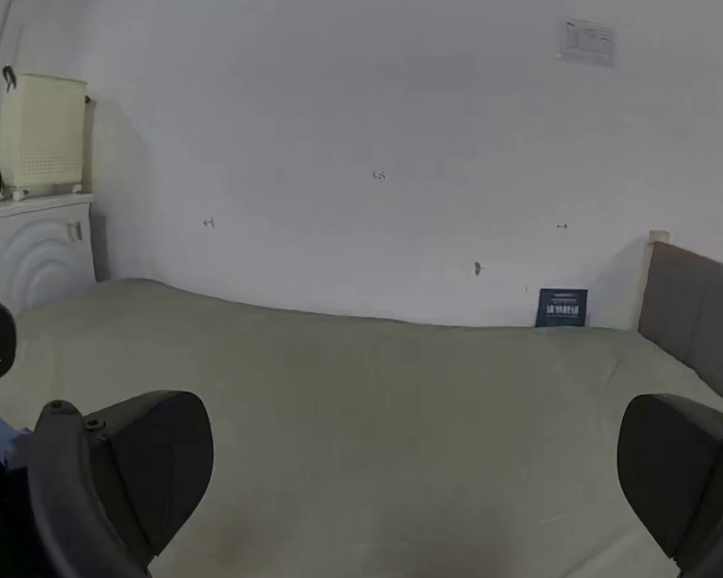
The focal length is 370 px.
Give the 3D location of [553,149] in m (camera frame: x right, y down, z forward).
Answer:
(0.589, -0.418, 0.960)

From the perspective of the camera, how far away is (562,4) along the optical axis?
0.793m

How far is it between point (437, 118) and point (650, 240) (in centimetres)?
82.5

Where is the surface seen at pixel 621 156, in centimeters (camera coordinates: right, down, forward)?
(83.0, -40.0, 90.8)

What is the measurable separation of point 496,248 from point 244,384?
82.4 cm

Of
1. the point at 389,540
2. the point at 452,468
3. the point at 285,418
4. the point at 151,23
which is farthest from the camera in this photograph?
the point at 151,23

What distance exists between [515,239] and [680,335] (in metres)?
0.589

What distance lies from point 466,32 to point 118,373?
4.447 ft

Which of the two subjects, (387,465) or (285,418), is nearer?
(387,465)

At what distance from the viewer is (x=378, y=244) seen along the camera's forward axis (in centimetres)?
117.2

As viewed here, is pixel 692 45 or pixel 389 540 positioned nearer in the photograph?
pixel 389 540

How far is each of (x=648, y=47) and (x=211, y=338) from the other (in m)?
1.666

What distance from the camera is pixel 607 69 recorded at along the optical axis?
2.721 ft

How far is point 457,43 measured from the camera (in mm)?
925

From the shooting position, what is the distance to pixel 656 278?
0.880 m

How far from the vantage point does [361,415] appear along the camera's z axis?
710mm

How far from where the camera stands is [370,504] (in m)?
0.498

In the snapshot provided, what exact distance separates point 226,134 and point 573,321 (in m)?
1.383

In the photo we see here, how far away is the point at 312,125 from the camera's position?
1.107 meters

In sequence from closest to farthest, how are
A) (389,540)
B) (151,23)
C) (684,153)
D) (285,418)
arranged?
1. (389,540)
2. (285,418)
3. (684,153)
4. (151,23)

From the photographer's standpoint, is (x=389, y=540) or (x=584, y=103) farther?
(x=584, y=103)

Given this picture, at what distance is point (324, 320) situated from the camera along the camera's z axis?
45.89 inches

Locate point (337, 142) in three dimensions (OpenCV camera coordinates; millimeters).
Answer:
(-86, -464, 1105)
